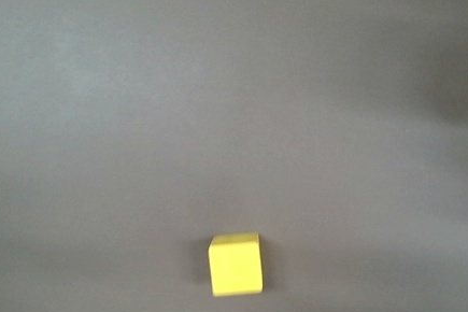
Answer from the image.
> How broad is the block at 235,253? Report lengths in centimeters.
5.1 cm
